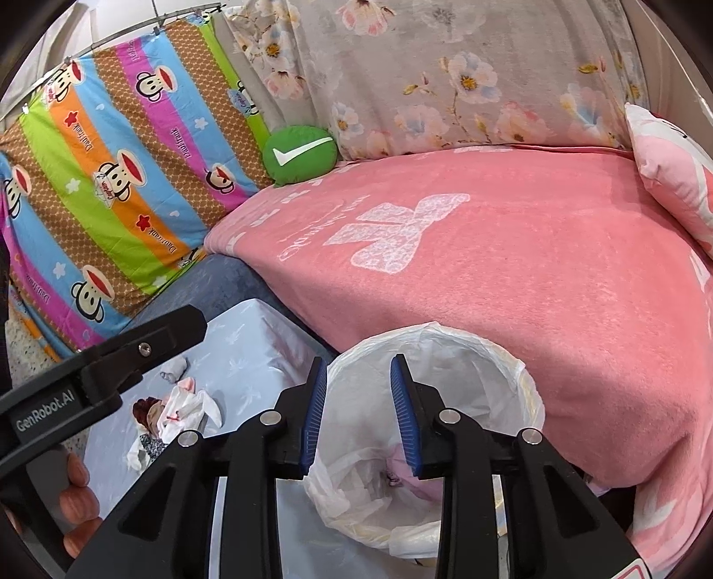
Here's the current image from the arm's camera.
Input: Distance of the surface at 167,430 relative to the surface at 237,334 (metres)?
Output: They're about 0.231 metres apart.
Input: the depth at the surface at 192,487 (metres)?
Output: Its depth is about 0.050 metres.
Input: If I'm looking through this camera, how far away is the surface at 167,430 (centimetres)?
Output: I'd say 30.3 centimetres.
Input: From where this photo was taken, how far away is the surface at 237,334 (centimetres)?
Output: 48.8 centimetres or so.
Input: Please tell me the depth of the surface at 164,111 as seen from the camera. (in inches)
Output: That's 27.5 inches.
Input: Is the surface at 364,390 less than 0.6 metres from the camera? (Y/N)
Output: Y
